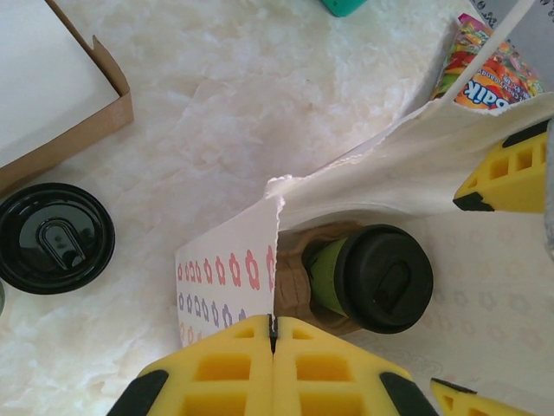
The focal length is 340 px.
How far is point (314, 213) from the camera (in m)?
0.278
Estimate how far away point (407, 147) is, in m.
0.188
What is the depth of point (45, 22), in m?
0.308
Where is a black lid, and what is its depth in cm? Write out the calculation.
Pixel: (56, 230)
Edges: (57, 183), (57, 292)
Size in pixels = 292 - 183 = 109 px
Real size ≈ 8.8 cm
Depth = focal length · real size / size in pixels = 340 · 8.8 / 109 = 27.4 cm
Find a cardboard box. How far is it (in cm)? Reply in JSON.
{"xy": [114, 116], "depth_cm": 30.7}
